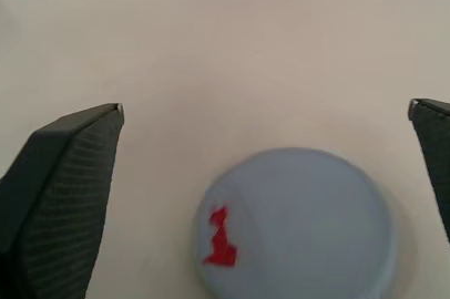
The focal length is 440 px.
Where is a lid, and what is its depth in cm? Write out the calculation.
Location: (297, 241)
Edge pixels: (218, 298), (379, 191)
Size in pixels = sqrt((379 - 218)**2 + (298 - 191)**2) = 193 px
Physical size ~ 5.3 cm
Distance from the camera = focal length * physical size / size in pixels = 440 * 5.3 / 193 = 12.1 cm
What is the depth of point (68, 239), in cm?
7.0
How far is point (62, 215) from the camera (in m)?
0.068
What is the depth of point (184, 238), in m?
0.122
